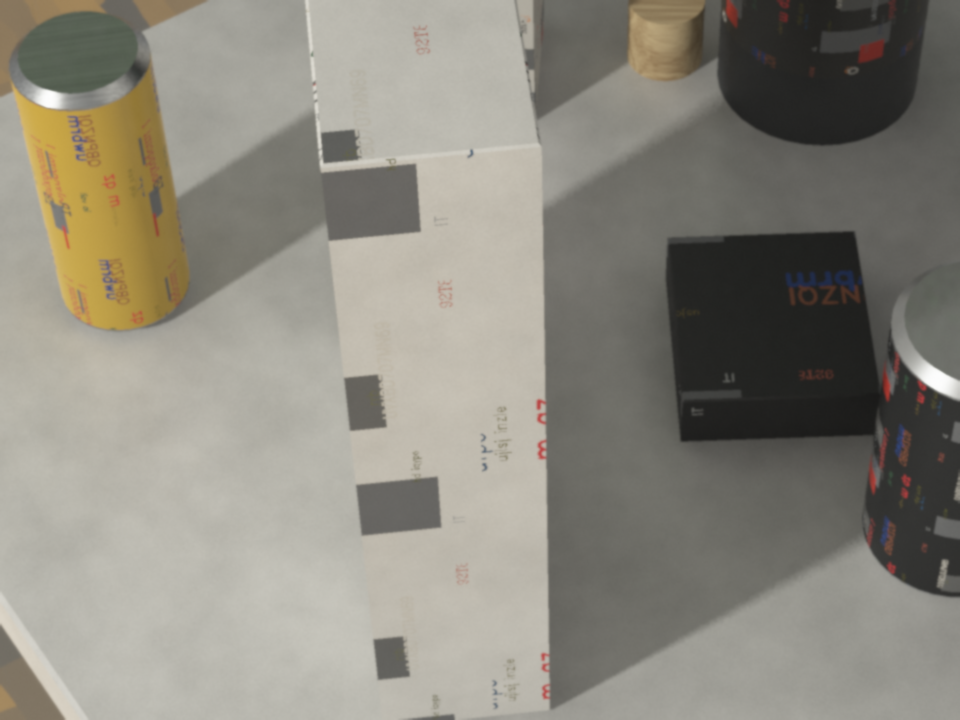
Estimate the real-world distance between the can near (101,168) and the box near (770,337).
[A] 3.4 inches
[B] 5.9 inches
[C] 10.5 inches
C
Check: the box near (770,337) nearer than 90 inches to camera?
[A] No
[B] Yes
B
Estimate the true distance between pixel (570,69) and the cylinder near (665,37).
[A] 3.0 inches
[B] 2.0 inches
[C] 1.3 inches
B
Distance of the can near (101,168) from the lens?
[A] 75.3 inches
[B] 37.2 inches
[C] 18.4 inches
[D] 9.1 inches
B
Tell me the distance from the viewpoint to pixel (926,236).
[A] 81.4 inches
[B] 57.8 inches
[C] 114.6 inches
[D] 41.0 inches
D
which is nearer, pixel (70,594) or the cylinder near (665,37)
[A] pixel (70,594)
[B] the cylinder near (665,37)
A
